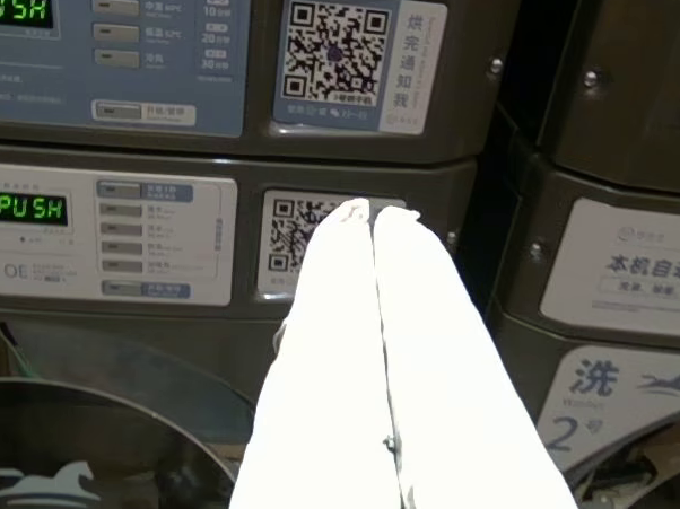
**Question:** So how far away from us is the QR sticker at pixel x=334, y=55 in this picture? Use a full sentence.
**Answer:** Relative to the camera, the QR sticker at pixel x=334, y=55 sits at a depth of 18.4 inches.

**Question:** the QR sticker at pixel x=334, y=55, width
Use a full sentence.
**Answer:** Measured across, the QR sticker at pixel x=334, y=55 comes to 2.5 inches.

